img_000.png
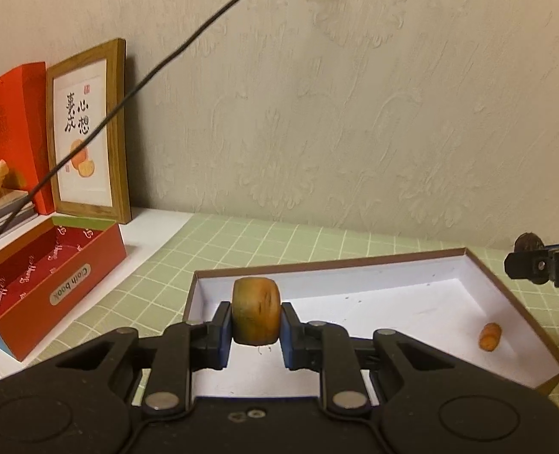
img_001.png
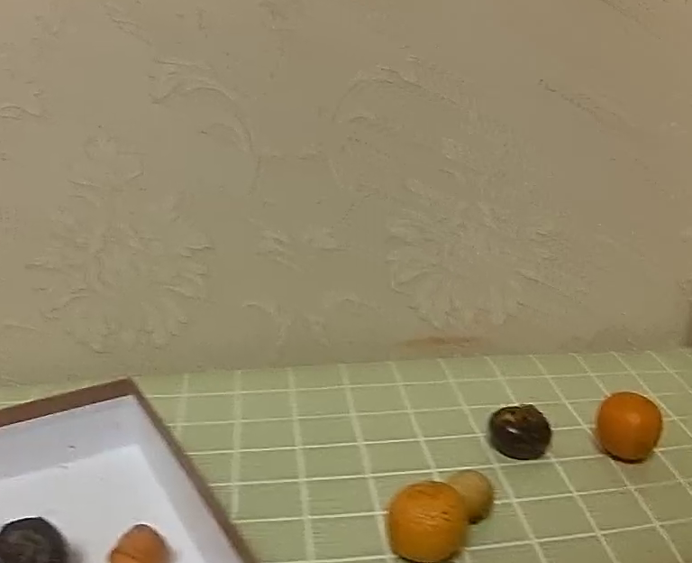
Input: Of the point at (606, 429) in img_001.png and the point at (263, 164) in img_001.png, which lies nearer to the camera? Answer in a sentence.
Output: The nearer one is the point at (606, 429) in img_001.png.
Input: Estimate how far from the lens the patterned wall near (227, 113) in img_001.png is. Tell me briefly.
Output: 46 cm, roughly.
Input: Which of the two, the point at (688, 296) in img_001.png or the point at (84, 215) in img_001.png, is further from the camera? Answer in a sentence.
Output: I'd go with the point at (688, 296) in img_001.png.
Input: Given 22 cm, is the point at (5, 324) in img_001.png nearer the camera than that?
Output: no
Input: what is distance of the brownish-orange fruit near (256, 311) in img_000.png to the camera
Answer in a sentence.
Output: That's 14 cm.
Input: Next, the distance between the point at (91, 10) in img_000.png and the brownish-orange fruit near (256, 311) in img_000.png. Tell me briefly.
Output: Roughly 70 cm.
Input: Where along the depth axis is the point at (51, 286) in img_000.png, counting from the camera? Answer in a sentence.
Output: It's about 29 cm away.
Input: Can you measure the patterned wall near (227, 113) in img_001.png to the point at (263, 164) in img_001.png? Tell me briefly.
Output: About 5 cm apart.
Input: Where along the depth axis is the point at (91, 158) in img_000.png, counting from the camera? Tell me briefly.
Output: Somewhere near 53 cm.
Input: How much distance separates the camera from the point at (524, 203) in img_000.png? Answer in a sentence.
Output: I'd say 41 cm.
